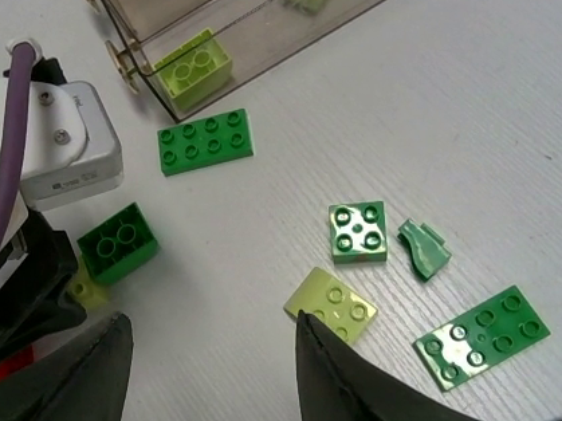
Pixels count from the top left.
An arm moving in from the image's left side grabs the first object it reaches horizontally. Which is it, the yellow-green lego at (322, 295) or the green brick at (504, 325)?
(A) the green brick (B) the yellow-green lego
B

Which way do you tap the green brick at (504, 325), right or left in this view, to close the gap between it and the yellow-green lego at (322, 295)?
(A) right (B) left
B

